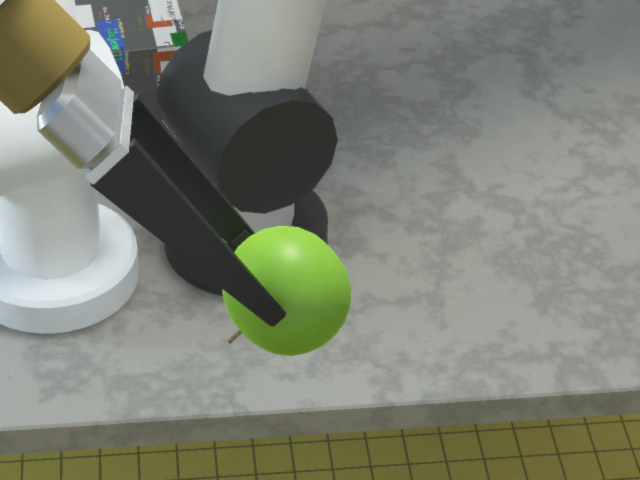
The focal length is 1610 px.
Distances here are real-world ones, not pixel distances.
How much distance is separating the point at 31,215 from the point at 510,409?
0.39m

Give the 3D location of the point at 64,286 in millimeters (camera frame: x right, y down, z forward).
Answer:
(-199, 36, 1251)

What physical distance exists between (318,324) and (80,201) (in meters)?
0.47

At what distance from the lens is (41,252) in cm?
123.8

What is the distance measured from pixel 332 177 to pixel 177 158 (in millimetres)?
601

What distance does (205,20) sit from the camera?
1609mm

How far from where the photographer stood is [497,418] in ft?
4.05

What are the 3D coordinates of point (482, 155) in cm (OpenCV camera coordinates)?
(14.7, -7.6, 145.2)

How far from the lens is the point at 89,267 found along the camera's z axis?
1.27 meters

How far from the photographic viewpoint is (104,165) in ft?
2.41

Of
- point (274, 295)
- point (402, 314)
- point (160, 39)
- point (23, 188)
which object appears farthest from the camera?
point (160, 39)

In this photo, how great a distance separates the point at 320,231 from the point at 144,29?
10.93 inches

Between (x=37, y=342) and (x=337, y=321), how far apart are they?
1.657ft

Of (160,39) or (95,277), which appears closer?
(95,277)

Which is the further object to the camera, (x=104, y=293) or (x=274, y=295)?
(x=104, y=293)

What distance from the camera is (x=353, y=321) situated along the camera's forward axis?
128.1 cm

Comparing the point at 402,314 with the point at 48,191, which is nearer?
the point at 48,191

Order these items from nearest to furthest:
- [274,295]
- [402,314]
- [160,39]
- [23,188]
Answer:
[274,295] < [23,188] < [402,314] < [160,39]

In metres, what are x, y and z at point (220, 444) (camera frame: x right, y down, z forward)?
(-0.135, 0.277, 2.176)

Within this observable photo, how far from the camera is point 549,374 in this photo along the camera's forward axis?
4.073 feet

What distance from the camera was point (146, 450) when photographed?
2164 mm

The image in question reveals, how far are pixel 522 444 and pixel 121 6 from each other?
983 millimetres

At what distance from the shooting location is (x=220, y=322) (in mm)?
1275
